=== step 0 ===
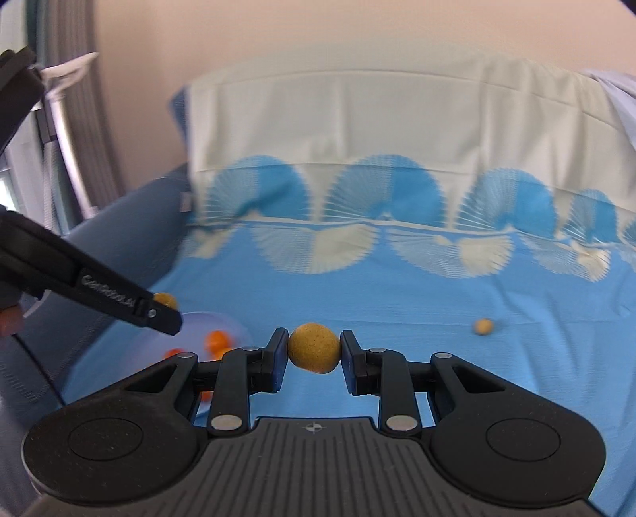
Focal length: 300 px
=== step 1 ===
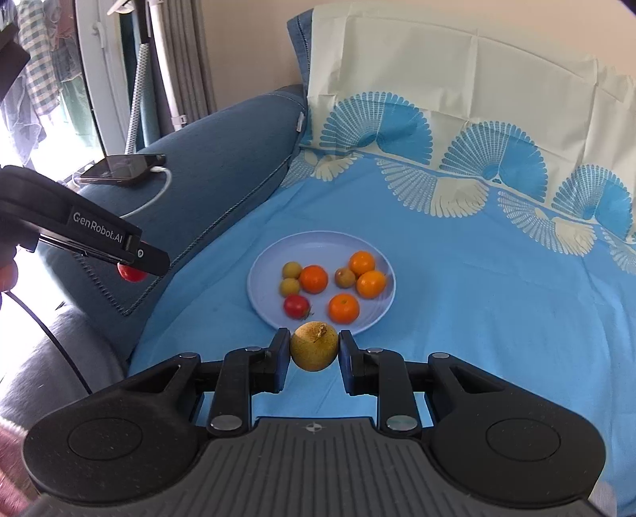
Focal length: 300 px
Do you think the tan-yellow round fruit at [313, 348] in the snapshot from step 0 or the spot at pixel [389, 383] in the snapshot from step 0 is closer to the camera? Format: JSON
{"result": "spot at pixel [389, 383] in the snapshot from step 0"}
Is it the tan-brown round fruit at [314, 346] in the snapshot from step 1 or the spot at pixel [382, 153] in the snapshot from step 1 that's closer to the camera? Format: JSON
{"result": "tan-brown round fruit at [314, 346] in the snapshot from step 1"}
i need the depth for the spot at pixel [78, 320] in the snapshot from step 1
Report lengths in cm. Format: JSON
{"result_cm": 27.7}
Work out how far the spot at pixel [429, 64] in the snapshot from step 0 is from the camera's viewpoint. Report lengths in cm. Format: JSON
{"result_cm": 48.8}
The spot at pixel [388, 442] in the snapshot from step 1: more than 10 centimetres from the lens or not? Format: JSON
{"result": false}
